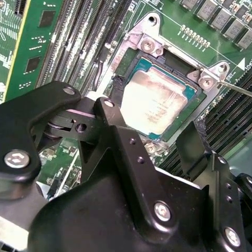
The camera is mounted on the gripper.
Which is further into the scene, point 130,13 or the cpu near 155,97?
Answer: the cpu near 155,97
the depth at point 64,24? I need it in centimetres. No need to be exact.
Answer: ~13 cm
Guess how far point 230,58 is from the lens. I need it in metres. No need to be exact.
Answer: ~0.13 m
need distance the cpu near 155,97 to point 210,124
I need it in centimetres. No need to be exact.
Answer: ~5 cm
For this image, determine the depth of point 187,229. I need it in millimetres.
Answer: ~68 mm
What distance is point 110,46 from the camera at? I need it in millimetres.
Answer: ~135 mm
